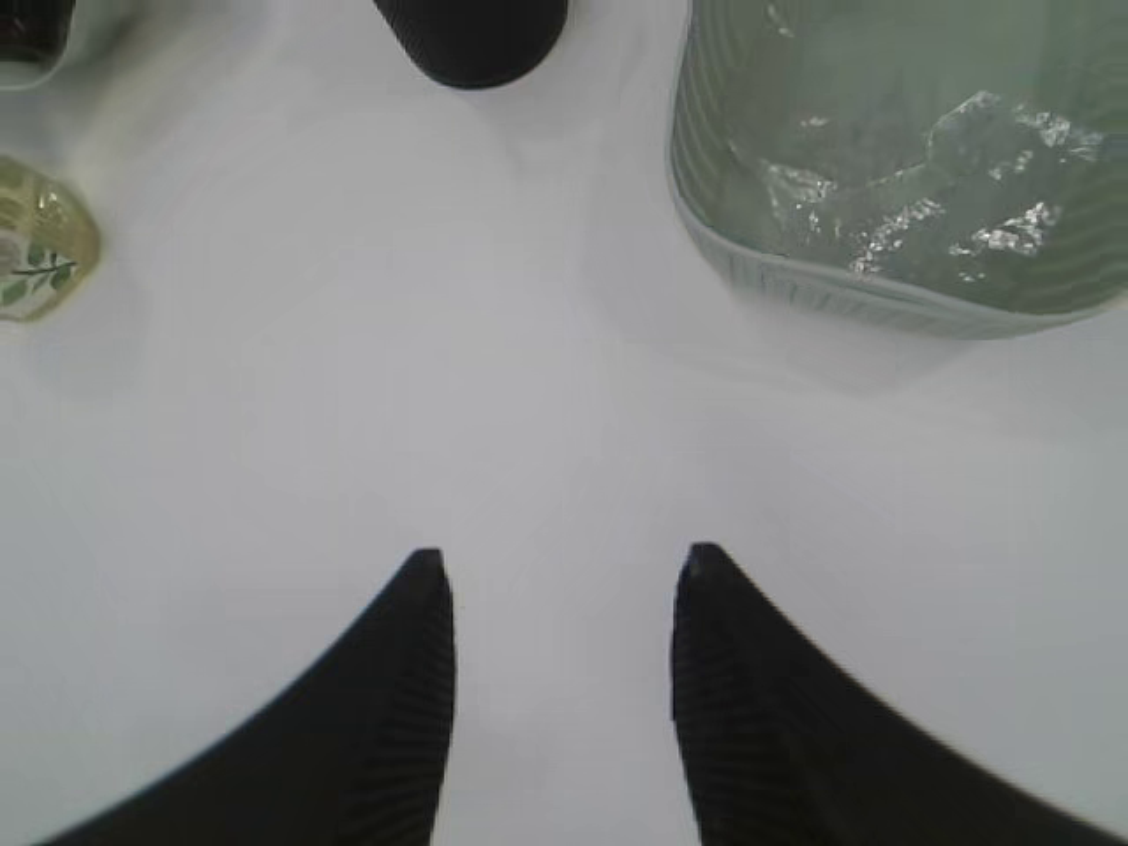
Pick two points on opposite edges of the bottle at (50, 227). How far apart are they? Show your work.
Actual span ≈ 6.0 cm
Endpoints: (50, 177), (50, 311)
Span in pixels = 311 - 177 = 134 px
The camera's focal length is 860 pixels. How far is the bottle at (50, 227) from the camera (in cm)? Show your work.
Depth = focal length · actual span / span in pixels = 860 · 6.0 / 134 = 38.5 cm
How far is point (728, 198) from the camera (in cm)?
34.6
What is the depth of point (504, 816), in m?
0.339
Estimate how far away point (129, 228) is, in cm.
40.3
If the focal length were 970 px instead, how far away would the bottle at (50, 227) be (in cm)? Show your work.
Depth = focal length · actual span / span in pixels = 970 · 6.0 / 134 = 43.4 cm
